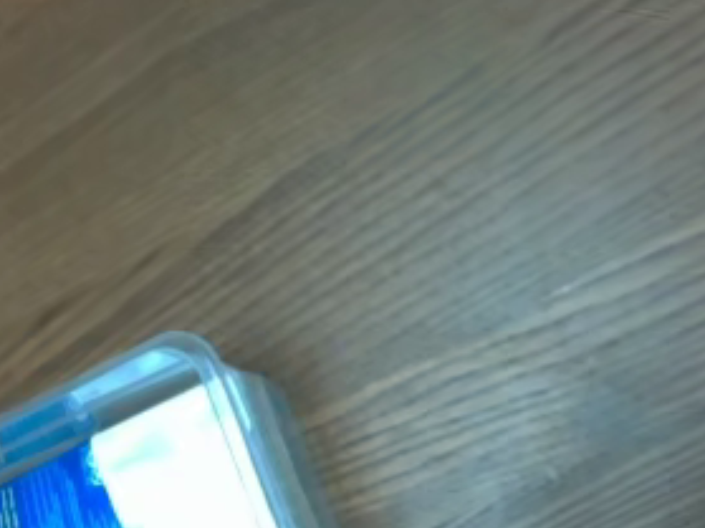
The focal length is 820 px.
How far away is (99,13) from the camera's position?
48.8cm

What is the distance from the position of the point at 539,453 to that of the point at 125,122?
28.9 cm

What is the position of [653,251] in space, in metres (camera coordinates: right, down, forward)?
(0.135, -0.006, 0.371)

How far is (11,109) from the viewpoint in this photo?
1.629 feet

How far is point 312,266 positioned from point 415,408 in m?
0.09

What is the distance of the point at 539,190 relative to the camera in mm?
391

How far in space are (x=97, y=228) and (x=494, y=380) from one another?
23.7 centimetres

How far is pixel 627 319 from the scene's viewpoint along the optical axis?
36.9 centimetres

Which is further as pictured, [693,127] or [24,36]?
[24,36]

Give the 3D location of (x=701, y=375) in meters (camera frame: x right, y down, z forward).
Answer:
(0.151, 0.048, 0.356)

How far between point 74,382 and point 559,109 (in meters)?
0.27

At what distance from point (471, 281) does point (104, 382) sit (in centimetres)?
18.1

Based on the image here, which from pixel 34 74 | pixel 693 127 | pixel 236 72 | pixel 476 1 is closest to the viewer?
pixel 693 127

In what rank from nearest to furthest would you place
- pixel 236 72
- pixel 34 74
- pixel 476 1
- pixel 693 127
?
pixel 693 127, pixel 476 1, pixel 236 72, pixel 34 74

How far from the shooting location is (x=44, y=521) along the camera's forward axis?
1.307 feet

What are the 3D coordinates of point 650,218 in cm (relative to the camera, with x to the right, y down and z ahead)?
(13.5, -2.0, 37.4)

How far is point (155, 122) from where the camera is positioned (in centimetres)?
46.3

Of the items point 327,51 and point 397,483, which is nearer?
point 397,483

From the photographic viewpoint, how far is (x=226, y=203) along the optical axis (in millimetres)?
440

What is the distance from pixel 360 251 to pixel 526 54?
126 mm

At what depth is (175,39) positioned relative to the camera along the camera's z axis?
1.538ft

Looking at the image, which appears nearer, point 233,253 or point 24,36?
point 233,253

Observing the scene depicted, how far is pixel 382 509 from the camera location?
38.6 centimetres
